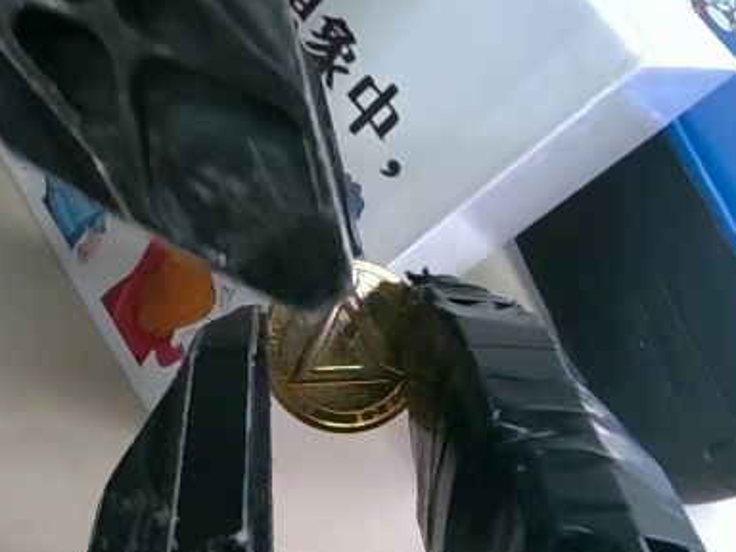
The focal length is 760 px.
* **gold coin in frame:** YES
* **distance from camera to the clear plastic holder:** not in this picture
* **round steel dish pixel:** no round steel dish in view
